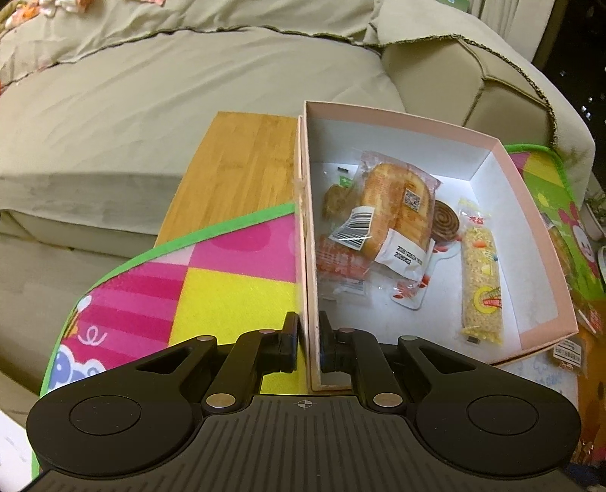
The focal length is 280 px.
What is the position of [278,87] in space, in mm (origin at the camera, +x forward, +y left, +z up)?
(390, 42, 242)

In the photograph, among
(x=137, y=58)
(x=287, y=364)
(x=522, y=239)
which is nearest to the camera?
(x=287, y=364)

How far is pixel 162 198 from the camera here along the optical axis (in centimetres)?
34.0

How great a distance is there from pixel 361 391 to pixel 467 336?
0.135 m

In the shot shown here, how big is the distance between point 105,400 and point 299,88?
0.445 m

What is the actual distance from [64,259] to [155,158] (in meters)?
0.503

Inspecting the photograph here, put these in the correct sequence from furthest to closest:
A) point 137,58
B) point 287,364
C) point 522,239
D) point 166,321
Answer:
point 137,58
point 522,239
point 166,321
point 287,364

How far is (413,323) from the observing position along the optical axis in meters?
0.160

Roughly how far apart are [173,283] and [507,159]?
26.4cm

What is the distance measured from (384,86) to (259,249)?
41.5cm

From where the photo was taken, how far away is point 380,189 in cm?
16.9

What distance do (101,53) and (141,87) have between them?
1.177ft

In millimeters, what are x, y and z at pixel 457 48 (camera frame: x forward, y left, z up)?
(224, -167, 215)

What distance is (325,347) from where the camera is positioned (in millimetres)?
91

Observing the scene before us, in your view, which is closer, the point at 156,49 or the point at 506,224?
the point at 506,224

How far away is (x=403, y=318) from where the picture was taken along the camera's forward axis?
0.527 feet

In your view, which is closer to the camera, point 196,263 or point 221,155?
point 196,263

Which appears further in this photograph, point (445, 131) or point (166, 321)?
point (445, 131)

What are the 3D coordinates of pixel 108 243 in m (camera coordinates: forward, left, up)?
(0.468, 0.393, 0.001)

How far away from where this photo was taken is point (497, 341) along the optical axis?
0.514 feet

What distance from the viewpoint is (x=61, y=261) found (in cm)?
52.7

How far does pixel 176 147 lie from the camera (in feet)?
1.053

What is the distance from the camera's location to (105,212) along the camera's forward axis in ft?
1.225
